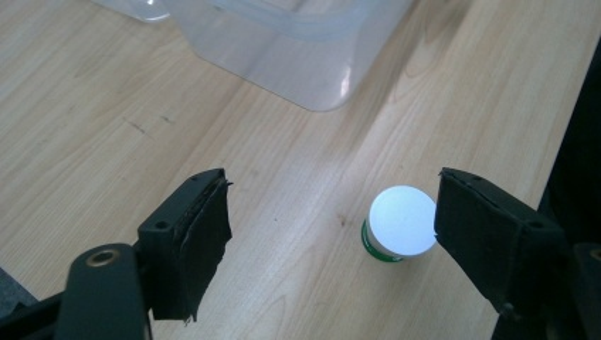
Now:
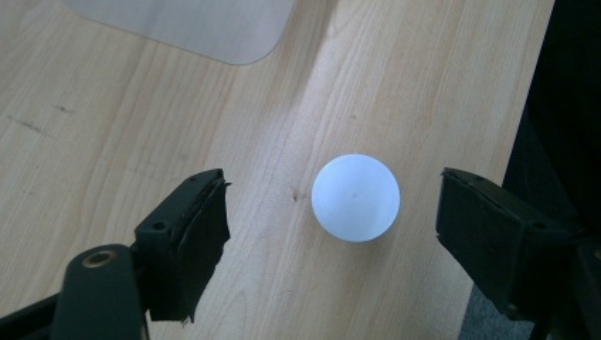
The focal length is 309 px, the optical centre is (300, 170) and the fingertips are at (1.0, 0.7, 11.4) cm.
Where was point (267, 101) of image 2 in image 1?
[331, 142]
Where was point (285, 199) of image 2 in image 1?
[334, 223]
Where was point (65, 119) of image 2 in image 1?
[166, 127]
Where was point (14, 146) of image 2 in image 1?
[121, 140]
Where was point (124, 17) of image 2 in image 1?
[230, 62]
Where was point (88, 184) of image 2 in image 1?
[171, 181]
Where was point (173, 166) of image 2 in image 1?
[245, 179]
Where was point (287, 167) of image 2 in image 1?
[340, 197]
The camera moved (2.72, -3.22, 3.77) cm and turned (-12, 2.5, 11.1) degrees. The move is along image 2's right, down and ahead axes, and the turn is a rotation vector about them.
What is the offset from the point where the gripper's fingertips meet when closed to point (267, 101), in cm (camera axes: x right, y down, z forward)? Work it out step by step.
Match in image 1: (331, 142)
Lens distortion: small
With the camera's turn undone = (331, 142) rotated by (12, -2.5, -11.1) degrees = (306, 71)
Disparity in x = 306 - 267 = 39 px
Pixels from centre = 306 - 300 = 6 px
Depth = (focal length × move right - pixels from centre × move ahead) / disparity = (309 × 2.72 - 6 × 3.77) / 39 = (840.48 - 22.62) / 39 = 817.86 / 39 = 21.0 cm
Right of the camera = (x - centre x) × depth / focal length = (267 - 300) × 21.0 / 309 = -2.2 cm
Down from the camera = (y - centre y) × depth / focal length = (101 - 170) × 21.0 / 309 = -4.7 cm
Offset = (right, down, depth) - fingertips = (-2.2, -4.7, 21.0) - (1.0, 0.7, 11.4) = (-3.2, -5.4, 9.6) cm
Between the fingers? no
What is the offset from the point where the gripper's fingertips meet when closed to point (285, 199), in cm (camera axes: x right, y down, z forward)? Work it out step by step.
Match in image 1: (334, 223)
Lens distortion: small
With the camera's turn undone = (334, 223) rotated by (12, -2.5, -11.1) degrees = (323, 152)
Disparity in y = 152 - 199 = -47 px
Pixels from centre = 152 - 170 = -18 px
Depth = (focal length × move down - pixels from centre × move ahead) / disparity = (309 × (-3.22) - (-18) × 3.77) / (-47) = (-994.98 - (-67.86)) / (-47) = -927.12 / (-47) = 19.7 cm
Right of the camera = (x - centre x) × depth / focal length = (285 - 300) × 19.7 / 309 = -1.0 cm
Down from the camera = (y - centre y) × depth / focal length = (199 - 170) × 19.7 / 309 = 1.8 cm
Offset = (right, down, depth) - fingertips = (-1.0, 1.8, 19.7) - (1.0, 0.7, 11.4) = (-2.0, 1.1, 8.3) cm
Between the fingers? no
